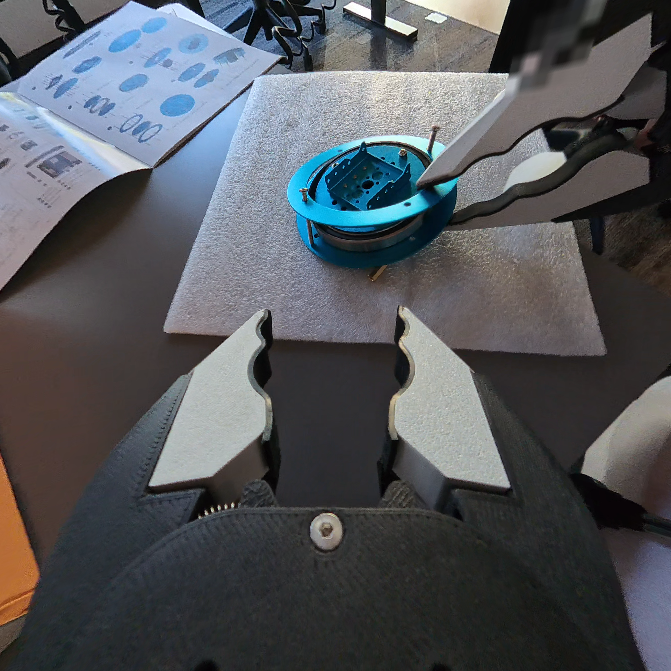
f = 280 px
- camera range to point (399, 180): 188 millimeters
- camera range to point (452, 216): 189 millimeters
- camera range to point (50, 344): 216 millimeters
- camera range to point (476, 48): 1466 millimeters
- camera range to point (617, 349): 162 millimeters
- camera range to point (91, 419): 188 millimeters
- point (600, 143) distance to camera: 143 millimeters
